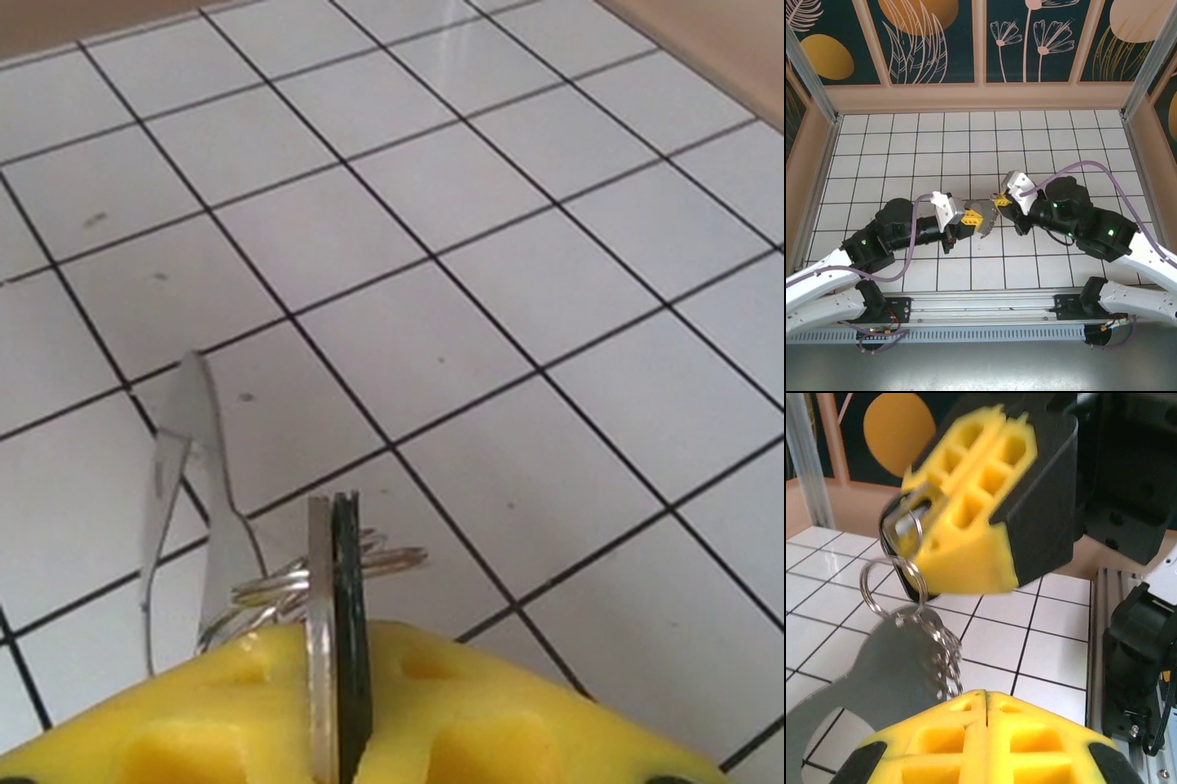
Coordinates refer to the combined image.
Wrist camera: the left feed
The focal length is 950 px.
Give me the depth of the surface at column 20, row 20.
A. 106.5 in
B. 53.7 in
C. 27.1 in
C
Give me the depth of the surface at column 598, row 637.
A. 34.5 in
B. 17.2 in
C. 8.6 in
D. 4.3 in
B
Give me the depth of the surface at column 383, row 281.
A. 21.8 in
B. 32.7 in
A
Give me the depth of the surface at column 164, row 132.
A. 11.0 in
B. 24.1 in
B
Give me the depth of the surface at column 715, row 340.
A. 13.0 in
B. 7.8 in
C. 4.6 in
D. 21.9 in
D
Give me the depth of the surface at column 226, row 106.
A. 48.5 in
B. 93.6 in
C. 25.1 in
C
